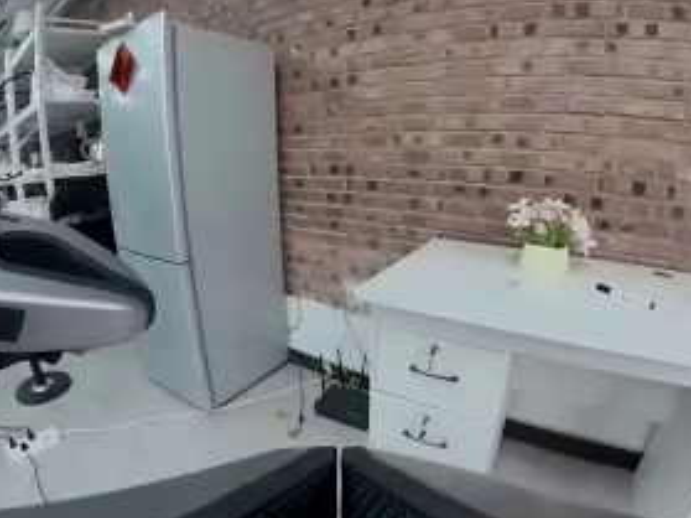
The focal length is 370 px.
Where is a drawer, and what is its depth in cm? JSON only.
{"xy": [422, 370], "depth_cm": 88.0}
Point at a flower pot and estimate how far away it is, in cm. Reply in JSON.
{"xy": [541, 263], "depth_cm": 92.9}
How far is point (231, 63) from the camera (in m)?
1.336
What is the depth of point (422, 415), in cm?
91.5
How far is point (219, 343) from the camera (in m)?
1.542
